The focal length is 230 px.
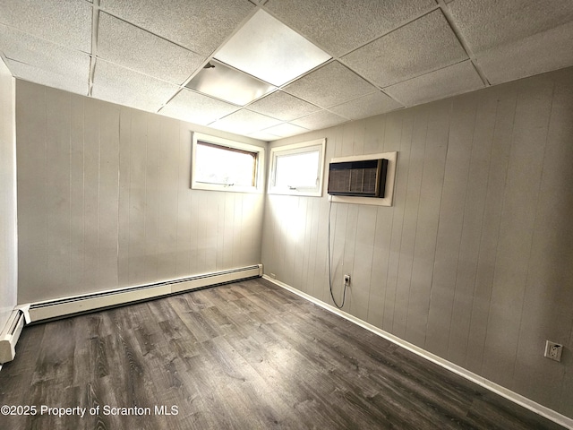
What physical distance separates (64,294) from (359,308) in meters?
3.23

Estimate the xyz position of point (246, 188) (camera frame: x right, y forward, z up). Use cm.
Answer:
(-66, 388, 44)

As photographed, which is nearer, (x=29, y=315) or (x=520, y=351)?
(x=520, y=351)

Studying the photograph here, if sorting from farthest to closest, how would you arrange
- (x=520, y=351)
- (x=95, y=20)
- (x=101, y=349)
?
(x=101, y=349)
(x=520, y=351)
(x=95, y=20)

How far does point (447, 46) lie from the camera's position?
142 centimetres

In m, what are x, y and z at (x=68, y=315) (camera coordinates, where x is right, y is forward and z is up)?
(-2.31, 2.49, -1.07)

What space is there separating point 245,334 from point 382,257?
1.64m

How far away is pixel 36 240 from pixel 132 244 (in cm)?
82

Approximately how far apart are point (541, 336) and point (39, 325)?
14.0 ft

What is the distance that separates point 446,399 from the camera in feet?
5.57

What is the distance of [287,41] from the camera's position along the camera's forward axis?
4.92 ft

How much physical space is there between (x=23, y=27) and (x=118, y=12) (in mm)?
697

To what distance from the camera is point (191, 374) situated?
1.80 meters

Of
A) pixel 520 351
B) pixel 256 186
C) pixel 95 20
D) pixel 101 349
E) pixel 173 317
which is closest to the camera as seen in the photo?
pixel 95 20

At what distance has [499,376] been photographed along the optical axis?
5.90ft

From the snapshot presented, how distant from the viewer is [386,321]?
2.47 m

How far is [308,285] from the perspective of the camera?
334cm

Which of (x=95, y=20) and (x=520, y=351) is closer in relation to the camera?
(x=95, y=20)

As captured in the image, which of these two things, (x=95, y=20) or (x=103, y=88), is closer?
(x=95, y=20)

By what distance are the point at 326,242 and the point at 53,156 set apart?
10.2ft

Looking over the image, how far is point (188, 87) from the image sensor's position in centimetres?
218

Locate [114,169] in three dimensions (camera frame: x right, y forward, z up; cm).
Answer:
(-199, 271, 52)

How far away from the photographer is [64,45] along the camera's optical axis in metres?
1.61
